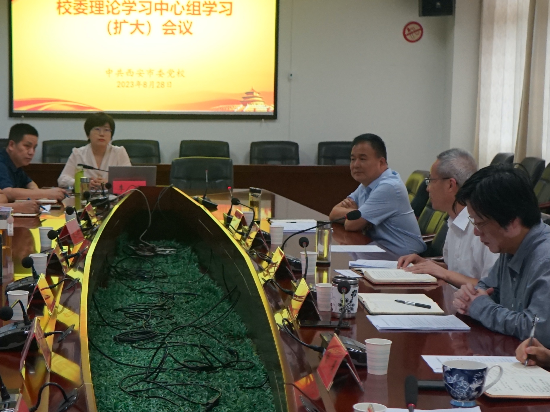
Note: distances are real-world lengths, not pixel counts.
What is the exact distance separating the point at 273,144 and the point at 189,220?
3.41m

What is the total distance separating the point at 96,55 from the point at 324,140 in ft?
7.86

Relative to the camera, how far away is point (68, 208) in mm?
4268

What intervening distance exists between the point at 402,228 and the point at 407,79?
489cm

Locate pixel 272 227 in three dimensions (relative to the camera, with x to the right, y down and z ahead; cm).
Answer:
(-1, 9, 390)

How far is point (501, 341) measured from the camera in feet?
7.86

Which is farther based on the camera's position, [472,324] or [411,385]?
[472,324]

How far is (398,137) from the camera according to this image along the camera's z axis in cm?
904

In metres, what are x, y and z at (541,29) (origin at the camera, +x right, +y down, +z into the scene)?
(2.11, -1.41, 7.34)

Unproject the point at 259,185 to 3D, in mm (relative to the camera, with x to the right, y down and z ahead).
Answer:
(-135, -178, 7563)

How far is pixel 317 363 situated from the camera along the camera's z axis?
2.15 meters

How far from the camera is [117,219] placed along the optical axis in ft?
16.1

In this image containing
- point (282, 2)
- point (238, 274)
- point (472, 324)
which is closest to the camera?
point (472, 324)

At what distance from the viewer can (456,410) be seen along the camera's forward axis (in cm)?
182

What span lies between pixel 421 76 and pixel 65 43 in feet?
11.6

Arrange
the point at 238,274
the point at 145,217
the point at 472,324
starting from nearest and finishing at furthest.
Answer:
the point at 472,324 → the point at 238,274 → the point at 145,217

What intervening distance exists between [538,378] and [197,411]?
44.7 inches

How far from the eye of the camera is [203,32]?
28.1 ft

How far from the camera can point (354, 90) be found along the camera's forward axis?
8.93 meters

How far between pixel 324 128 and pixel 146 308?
515 centimetres

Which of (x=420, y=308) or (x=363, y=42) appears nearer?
(x=420, y=308)

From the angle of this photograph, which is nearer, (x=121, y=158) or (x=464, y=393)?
(x=464, y=393)

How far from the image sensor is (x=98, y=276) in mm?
4116
